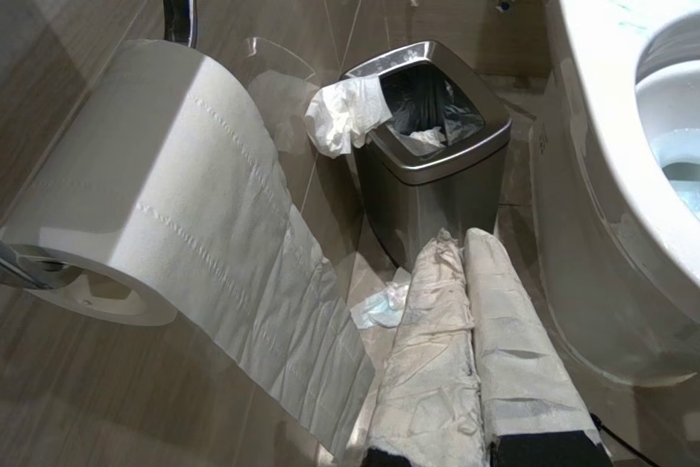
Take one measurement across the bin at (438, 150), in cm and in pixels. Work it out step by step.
Actual span ≈ 22.3 cm
Edge pixels: (357, 168), (509, 135)
Apparent span = √((509 - 357)² + (168 - 135)²) = 156 px
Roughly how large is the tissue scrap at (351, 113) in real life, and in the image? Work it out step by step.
Actual span ≈ 10.8 cm
Edge pixels: (306, 130), (385, 102)
Apparent span = √((385 - 306)² + (130 - 102)²) = 84 px
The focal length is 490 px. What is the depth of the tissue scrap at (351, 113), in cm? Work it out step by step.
Distance from the camera = focal length × actual span / apparent span = 490 × 10.8 / 84 = 63.0 cm
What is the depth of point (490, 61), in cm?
109.5
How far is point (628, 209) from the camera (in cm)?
41.1
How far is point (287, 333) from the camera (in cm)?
29.6
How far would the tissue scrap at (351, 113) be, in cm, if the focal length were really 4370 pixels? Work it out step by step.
Distance from the camera = focal length × actual span / apparent span = 4370 × 10.8 / 84 = 561.9 cm
